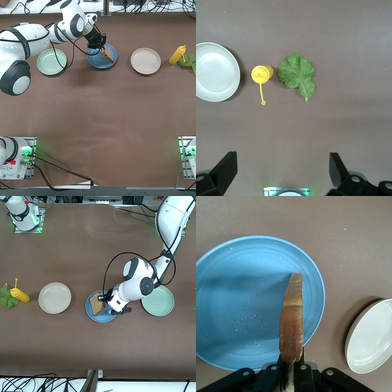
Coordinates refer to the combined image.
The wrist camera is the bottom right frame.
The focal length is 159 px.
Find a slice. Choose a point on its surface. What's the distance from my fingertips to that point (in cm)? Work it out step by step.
Where the fingertips would meet: pixel (292, 355), depth: about 16.4 cm
Slice: pixel (291, 322), depth: about 12.3 cm
Ahead = object depth - fingertip depth = 12.3 - 16.4 = -4.1 cm
Right of the fingertips: about 0.2 cm
Down from the fingertips: about -4.1 cm
Distance = sqrt(ahead^2 + right^2 + down^2) = sqrt((-4.1)^2 + 0.2^2 + (-4.1)^2) = 5.8 cm
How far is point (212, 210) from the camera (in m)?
0.187
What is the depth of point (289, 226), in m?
0.234
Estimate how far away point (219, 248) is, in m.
0.179
